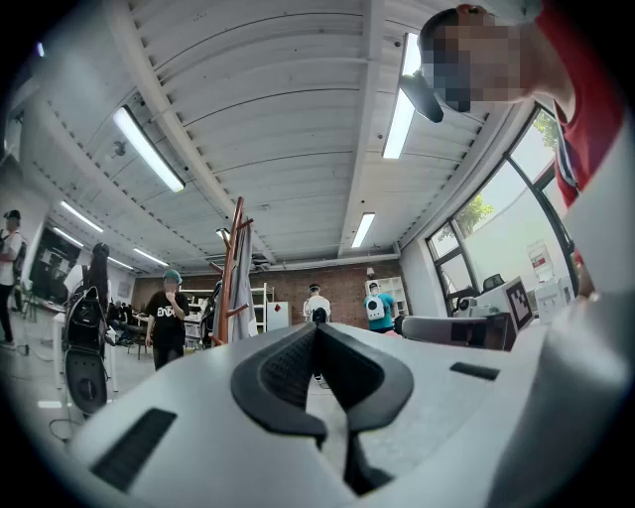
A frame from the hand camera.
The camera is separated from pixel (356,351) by 3 inches.
